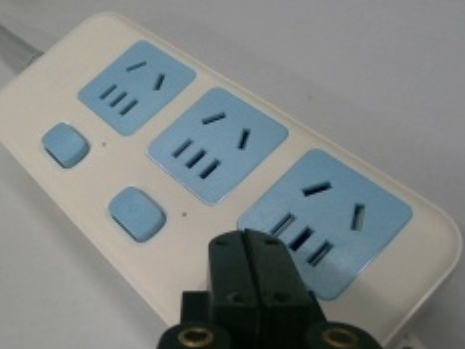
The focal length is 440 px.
**Question:** Treating the picture as a map oriented with south at the top, which is further south: the power strip at pixel x=167, y=159 or the blue switch button at pixel x=137, y=213?
**Answer:** the power strip

**Question:** Which vertical line of a 3x3 composition grid lies closer to the blue switch button at pixel x=137, y=213: right or left?
**Answer:** left

**Question:** Suppose a haze effect is added that grows stronger toward the top of the picture; which of the blue switch button at pixel x=137, y=213 or the power strip at pixel x=167, y=159 looks hazier?
**Answer:** the power strip

